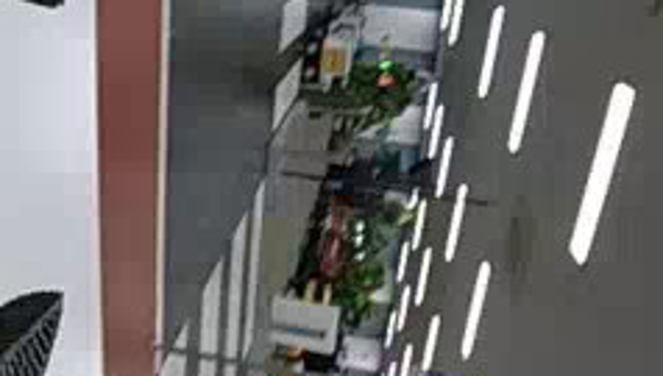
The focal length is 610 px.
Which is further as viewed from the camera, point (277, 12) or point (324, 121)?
point (324, 121)

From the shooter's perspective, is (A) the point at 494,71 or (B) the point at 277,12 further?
(A) the point at 494,71

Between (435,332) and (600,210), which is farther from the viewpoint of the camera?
(435,332)

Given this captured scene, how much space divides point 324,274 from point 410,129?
3258 millimetres

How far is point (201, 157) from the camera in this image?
3.956 meters

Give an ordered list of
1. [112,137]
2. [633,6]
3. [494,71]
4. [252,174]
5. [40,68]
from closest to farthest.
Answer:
[40,68] < [112,137] < [633,6] < [252,174] < [494,71]

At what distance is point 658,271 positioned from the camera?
349.4 centimetres

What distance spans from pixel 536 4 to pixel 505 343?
12.025 ft

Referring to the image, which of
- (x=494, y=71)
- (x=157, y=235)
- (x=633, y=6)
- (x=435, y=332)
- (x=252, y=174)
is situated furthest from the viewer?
(x=435, y=332)

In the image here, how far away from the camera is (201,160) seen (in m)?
3.964

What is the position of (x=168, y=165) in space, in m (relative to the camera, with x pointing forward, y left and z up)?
(3.328, 0.913, 0.126)

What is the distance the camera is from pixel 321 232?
11859 mm

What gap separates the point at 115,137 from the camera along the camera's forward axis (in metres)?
2.610

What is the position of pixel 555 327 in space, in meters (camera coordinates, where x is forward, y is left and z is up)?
(5.021, -1.791, -1.112)

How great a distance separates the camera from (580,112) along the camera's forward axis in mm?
4974

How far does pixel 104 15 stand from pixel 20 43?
209.4 cm

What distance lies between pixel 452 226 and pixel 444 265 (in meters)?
0.821

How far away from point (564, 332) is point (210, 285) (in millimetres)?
2760

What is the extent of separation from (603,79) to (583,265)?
1397 millimetres

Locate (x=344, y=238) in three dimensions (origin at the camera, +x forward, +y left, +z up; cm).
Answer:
(1164.4, -21.7, -94.1)

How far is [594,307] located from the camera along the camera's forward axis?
430.2 cm

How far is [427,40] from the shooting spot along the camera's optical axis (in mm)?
14076

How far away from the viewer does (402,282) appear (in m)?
12.226
